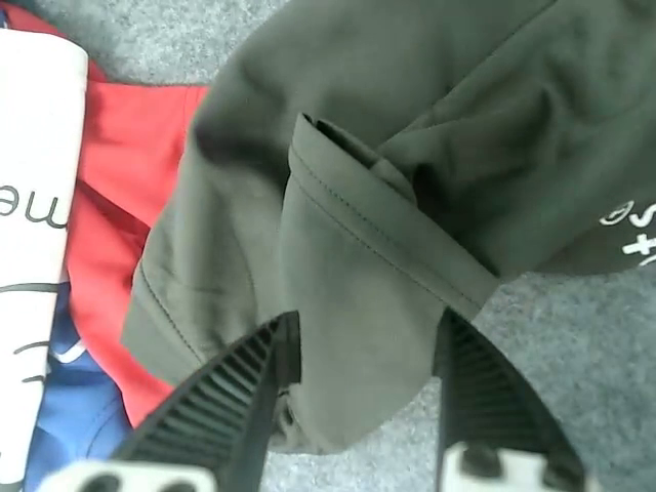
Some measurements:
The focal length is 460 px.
<question>Find the difference in distance from the camera, the surface at (21,23) versus the surface at (544,55). [millimetres] Answer in JSON.</question>
<answer>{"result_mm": 28}</answer>
<question>Range to the surface at (419,177), in millimetres? Answer in JSON.</question>
<answer>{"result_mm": 177}</answer>
<question>please estimate depth for the surface at (200,311)
[millimetres] Answer in JSON.</question>
<answer>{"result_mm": 178}</answer>
<question>what is distance of the surface at (500,21) to the camera
[millimetres] Answer in JSON.</question>
<answer>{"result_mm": 180}</answer>
<question>Please tell me the depth of the surface at (265,208) as seen from the camera. [millimetres] Answer in JSON.</question>
<answer>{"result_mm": 183}</answer>
<question>In three-dimensional space, how far apart are the surface at (200,311) and the surface at (419,177), in millimetres? Answer in JSON.</question>
<answer>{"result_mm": 98}</answer>
